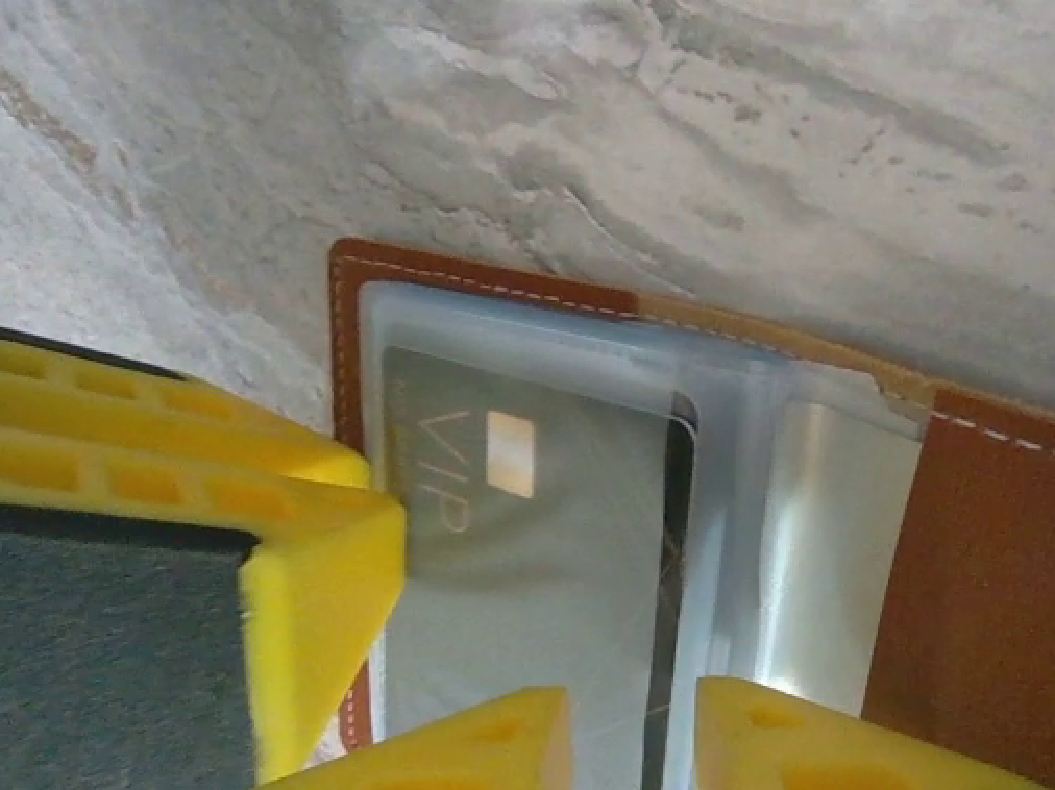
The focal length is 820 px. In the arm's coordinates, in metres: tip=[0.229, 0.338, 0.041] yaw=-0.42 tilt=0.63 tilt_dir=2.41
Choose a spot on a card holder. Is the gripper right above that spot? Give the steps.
Card holder: at (1041, 593)
Spot straight below the gripper: (707, 651)
Error right in the image ≈ 0.038 m
Error up in the image ≈ 0.018 m
Image right, in the arm's axes = (cos(yaw), sin(yaw)) = (cos(-0.42), sin(-0.42)) = (0.913, -0.408)
Image up, in the arm's axes = (-sin(yaw), cos(yaw)) = (0.408, 0.913)
Move = error right * image right + error up * image up = 0.038 * (0.913, -0.408) + 0.018 * (0.408, 0.913) = (0.042, 0.001) m
Goal = tip + move = (0.229, 0.338) + (0.042, 0.001) = (0.271, 0.339) m
Length of the move = sqrt(0.042^2 + 0.001^2) = 0.042 m
Lined up (within 0.02 m)? 0.042 >= 0.02, so no
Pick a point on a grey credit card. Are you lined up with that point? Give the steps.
Grey credit card: at (545, 495)
Spot straight below the gripper: (707, 651)
Error right in the image ≈ -0.025 m
Error up in the image ≈ 0.017 m
Image right, in the arm's axes = (cos(yaw), sin(yaw)) = (cos(-0.42), sin(-0.42)) = (0.913, -0.408)
Image up, in the arm's axes = (-sin(yaw), cos(yaw)) = (0.408, 0.913)
Move = error right * image right + error up * image up = -0.025 * (0.913, -0.408) + 0.017 * (0.408, 0.913) = (-0.016, 0.026) m
Goal = tip + move = (0.229, 0.338) + (-0.016, 0.026) = (0.213, 0.364) m
Length of the move = sqrt((-0.016)^2 + 0.026^2) = 0.031 m
Lined up (within 0.02 m)? 0.031 >= 0.02, so no
